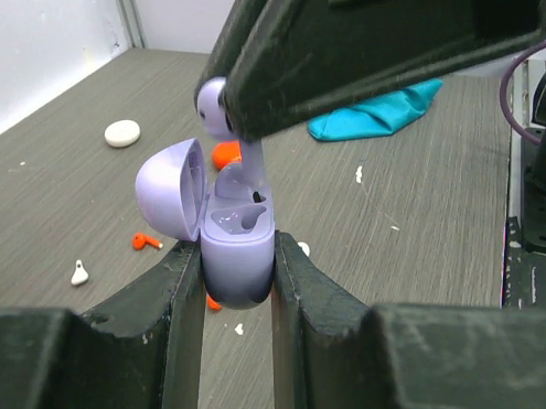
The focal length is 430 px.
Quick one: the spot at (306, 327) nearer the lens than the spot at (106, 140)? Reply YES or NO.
YES.

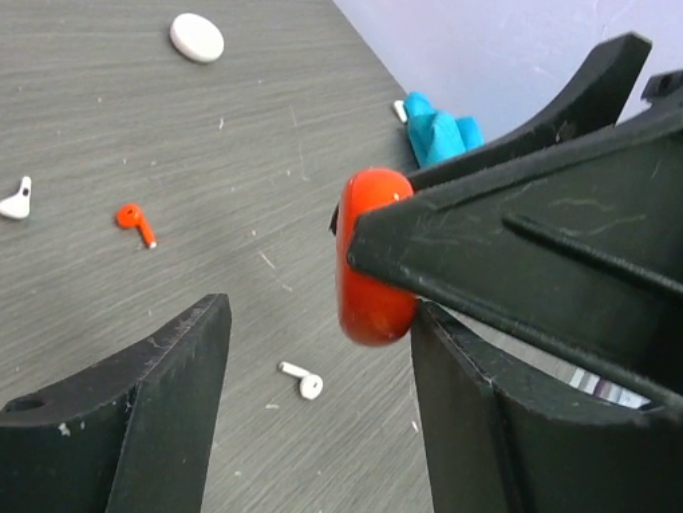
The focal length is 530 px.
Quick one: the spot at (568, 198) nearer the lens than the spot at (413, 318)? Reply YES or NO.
YES.

